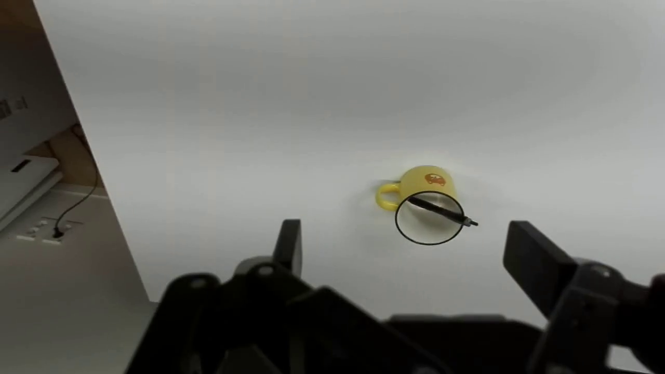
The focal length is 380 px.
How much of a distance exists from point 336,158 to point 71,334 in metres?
1.054

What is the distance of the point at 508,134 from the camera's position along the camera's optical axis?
54.5 centimetres

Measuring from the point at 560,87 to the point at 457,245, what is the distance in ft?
0.978

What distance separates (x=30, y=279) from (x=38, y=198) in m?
0.543

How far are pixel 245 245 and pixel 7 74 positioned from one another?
1.146 meters

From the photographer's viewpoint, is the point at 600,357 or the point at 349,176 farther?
the point at 349,176

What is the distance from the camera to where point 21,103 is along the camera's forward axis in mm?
1315

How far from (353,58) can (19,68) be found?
135.9 centimetres

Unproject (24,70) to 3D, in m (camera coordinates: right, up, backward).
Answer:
(-1.064, 0.406, -1.311)

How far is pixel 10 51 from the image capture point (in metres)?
1.258

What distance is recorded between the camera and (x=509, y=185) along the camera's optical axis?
1.926 ft

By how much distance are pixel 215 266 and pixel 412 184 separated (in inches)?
18.47

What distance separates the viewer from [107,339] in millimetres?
1116

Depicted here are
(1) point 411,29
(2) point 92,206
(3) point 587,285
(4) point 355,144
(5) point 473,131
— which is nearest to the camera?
(3) point 587,285

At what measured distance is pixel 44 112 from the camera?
141.1 centimetres

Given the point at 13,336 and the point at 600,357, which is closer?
the point at 600,357

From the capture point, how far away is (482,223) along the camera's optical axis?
63.3 cm

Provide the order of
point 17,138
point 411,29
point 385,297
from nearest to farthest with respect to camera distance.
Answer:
point 411,29
point 385,297
point 17,138

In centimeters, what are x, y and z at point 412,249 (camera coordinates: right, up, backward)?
(14.2, -10.9, -68.9)

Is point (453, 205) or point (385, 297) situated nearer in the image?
point (453, 205)

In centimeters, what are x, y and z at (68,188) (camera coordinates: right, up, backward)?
(-122.8, 0.2, -176.4)

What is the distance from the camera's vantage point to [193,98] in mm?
592

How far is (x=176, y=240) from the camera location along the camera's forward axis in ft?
2.543
